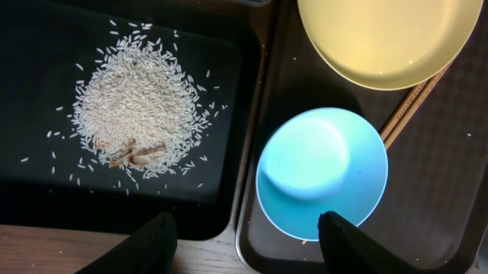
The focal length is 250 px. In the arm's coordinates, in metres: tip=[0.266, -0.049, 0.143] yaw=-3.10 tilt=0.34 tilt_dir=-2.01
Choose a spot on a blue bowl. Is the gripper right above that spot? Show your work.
Blue bowl: pixel (322, 174)
Spot straight below the gripper: (219, 148)
Offset right in the picture ~ 0.109 m
Offset up in the picture ~ -0.030 m
Picture right, in the arm's axes = (cos(yaw), sin(yaw)) = (cos(-3.10), sin(-3.10)) = (-0.999, -0.042)
Picture up, in the arm's axes = (-sin(yaw), cos(yaw)) = (0.042, -0.999)
Move = offset right * picture right + offset up * picture up = 0.109 * (-0.999, -0.042) + (-0.030) * (0.042, -0.999) = (-0.110, 0.025) m
New position = tip + move = (0.266, -0.049) + (-0.110, 0.025) = (0.156, -0.024) m
Length of the move = sqrt((-0.110)**2 + 0.025**2) = 0.113 m
Lined up (within 0.02 m)? 0.113 >= 0.02, so no
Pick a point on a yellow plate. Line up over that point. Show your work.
Yellow plate: pixel (386, 42)
Spot straight below the gripper: (219, 148)
Offset right in the picture ~ 0.167 m
Offset up in the picture ~ 0.108 m
Picture right, in the arm's axes = (cos(yaw), sin(yaw)) = (cos(-3.10), sin(-3.10)) = (-0.999, -0.042)
Picture up, in the arm's axes = (-sin(yaw), cos(yaw)) = (0.042, -0.999)
Move = offset right * picture right + offset up * picture up = 0.167 * (-0.999, -0.042) + 0.108 * (0.042, -0.999) = (-0.162, -0.115) m
New position = tip + move = (0.266, -0.049) + (-0.162, -0.115) = (0.104, -0.164) m
Length of the move = sqrt((-0.162)**2 + (-0.115)**2) = 0.199 m
Already lined up (within 0.02 m)? 0.199 >= 0.02, so no
